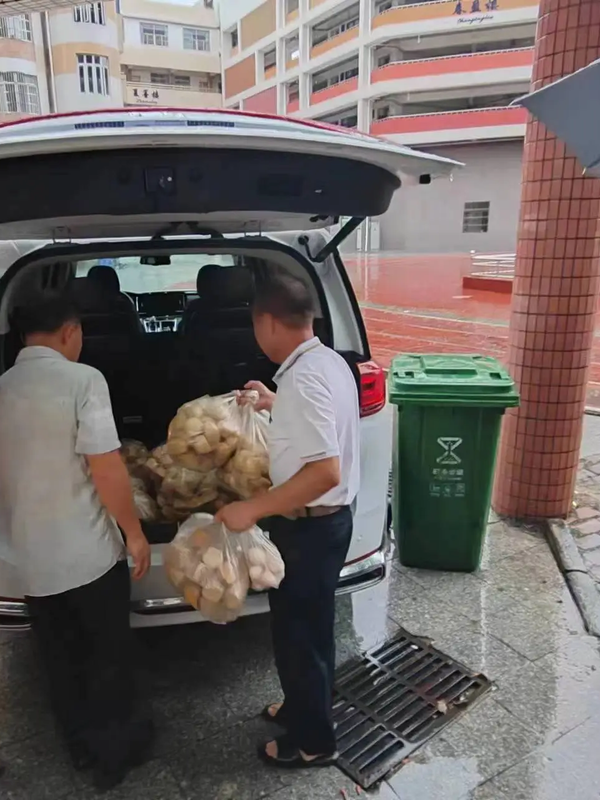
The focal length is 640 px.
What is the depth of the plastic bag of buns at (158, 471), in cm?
267.6
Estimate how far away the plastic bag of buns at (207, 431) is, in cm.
231.2
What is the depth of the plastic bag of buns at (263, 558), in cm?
206.8
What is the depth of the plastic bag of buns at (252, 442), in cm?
228.3
